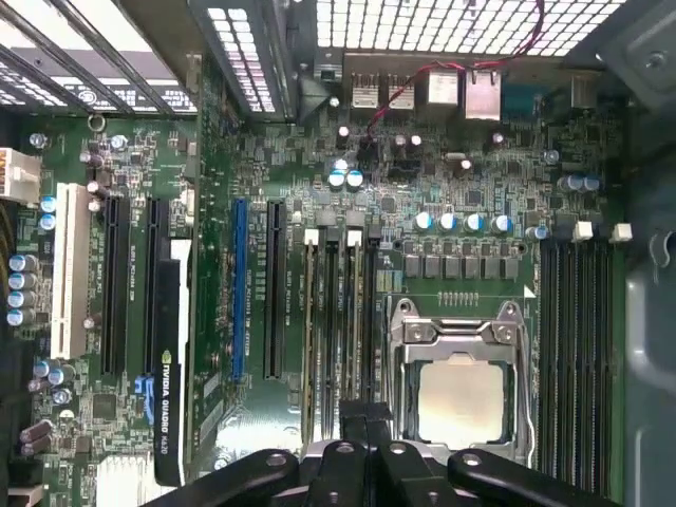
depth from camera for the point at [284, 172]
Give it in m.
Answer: It's roughly 0.220 metres from the lens.
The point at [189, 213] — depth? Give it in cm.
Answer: Maybe 14.9 centimetres.
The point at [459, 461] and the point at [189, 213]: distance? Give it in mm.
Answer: 116 millimetres
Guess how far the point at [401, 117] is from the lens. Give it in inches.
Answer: 8.6 inches or so.
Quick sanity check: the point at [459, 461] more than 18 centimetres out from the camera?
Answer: No
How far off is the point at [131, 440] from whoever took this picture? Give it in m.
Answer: Roughly 0.215 metres.
